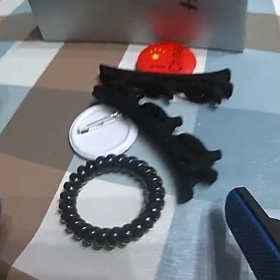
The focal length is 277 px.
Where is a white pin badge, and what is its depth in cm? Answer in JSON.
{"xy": [103, 132], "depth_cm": 16.4}
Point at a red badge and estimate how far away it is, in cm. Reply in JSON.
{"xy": [164, 58], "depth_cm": 19.2}
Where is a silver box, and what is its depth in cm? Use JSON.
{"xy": [143, 8], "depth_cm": 19.3}
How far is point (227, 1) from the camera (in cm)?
16.3
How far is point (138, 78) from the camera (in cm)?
17.8
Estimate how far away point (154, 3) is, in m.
0.186
